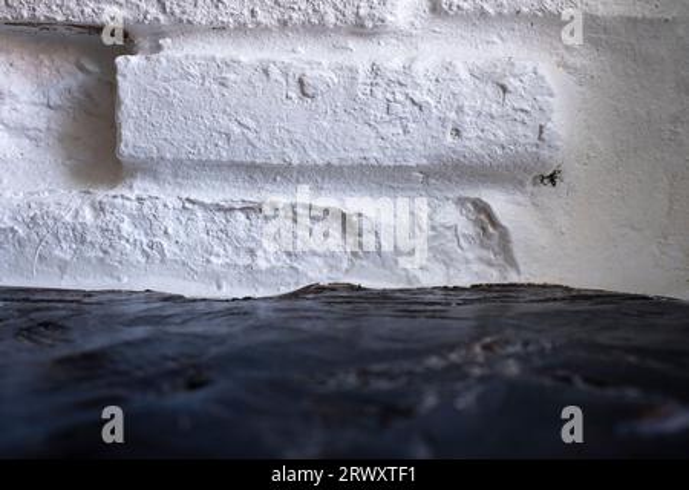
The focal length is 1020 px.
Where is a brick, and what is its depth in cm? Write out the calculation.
Location: (334, 114)
Endpoints: (120, 107), (551, 117)
Span in the image = √((551 - 120)² + (117 - 107)²) = 431 px
Actual span ≈ 22.0 cm
Depth = focal length × actual span / span in the image = 1020 × 22.0 / 431 = 52.1 cm
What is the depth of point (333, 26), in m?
0.529
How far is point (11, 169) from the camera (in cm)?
54.9
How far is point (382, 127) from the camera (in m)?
0.522
